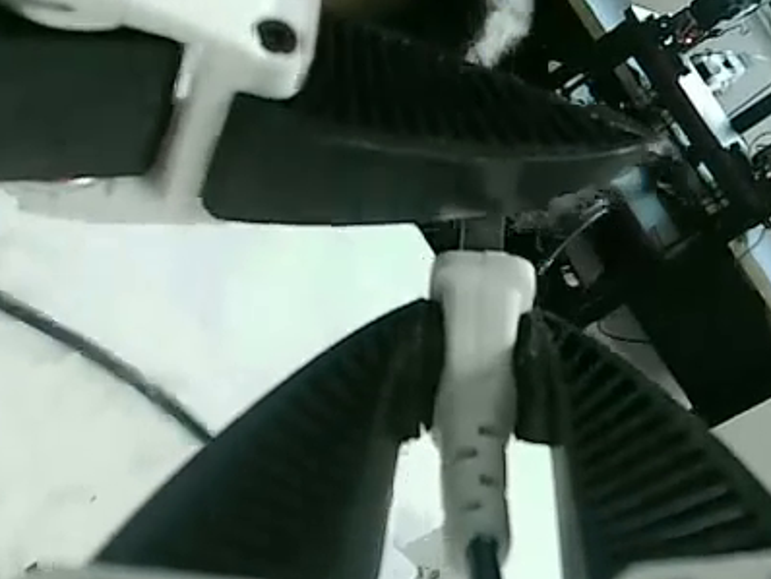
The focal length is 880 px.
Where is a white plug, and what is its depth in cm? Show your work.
Position in the image: (481, 361)
Endpoints: (483, 252), (483, 539)
Span in pixels = 539 - 252 = 287 px
Actual span ≈ 3.9 cm
Depth = focal length × actual span / span in pixels = 880 × 3.9 / 287 = 12.0 cm
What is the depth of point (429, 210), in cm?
13.1
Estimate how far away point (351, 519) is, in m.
0.09
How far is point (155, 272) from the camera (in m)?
0.38
